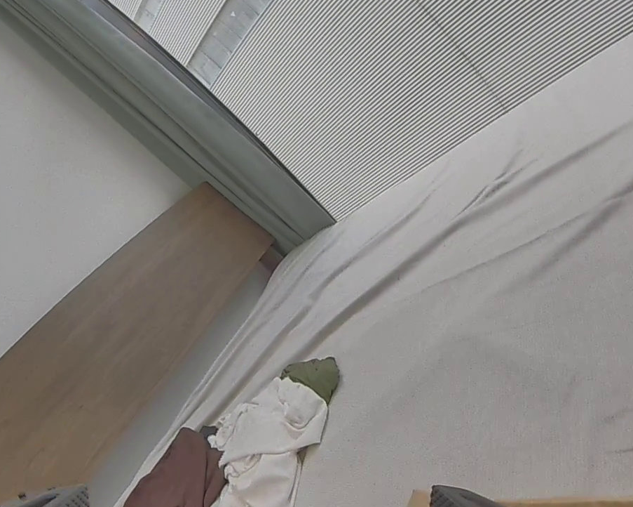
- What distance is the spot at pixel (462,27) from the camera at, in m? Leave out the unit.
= 0.99
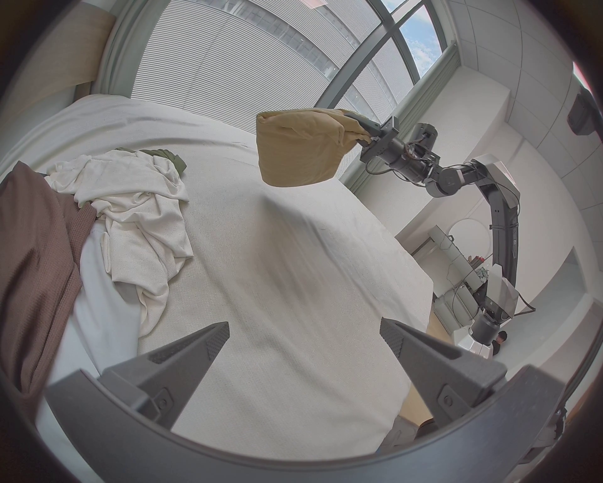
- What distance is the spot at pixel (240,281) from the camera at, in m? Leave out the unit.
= 0.22
